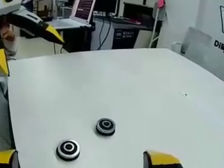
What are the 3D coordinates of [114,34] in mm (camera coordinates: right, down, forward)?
(64, -729, 2105)

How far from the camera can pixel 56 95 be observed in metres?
0.389

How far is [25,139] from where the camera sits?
243 mm

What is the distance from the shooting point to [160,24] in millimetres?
2444

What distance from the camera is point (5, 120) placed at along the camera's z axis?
272mm

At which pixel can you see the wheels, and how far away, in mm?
(68, 150), 233 mm

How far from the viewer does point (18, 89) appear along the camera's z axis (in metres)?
0.370

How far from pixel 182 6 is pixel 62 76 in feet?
8.175

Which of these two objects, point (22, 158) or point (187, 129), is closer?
point (22, 158)

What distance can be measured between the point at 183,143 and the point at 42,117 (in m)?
0.360

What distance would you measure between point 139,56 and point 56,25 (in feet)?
1.649

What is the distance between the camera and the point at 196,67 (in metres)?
0.927

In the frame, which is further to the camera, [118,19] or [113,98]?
[118,19]

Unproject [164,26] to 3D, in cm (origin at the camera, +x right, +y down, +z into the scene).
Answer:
(99.7, -101.2, 239.9)

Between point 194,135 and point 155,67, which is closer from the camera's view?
point 194,135

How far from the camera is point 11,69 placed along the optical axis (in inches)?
18.03

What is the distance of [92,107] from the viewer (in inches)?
14.86

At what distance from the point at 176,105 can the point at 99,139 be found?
306 millimetres
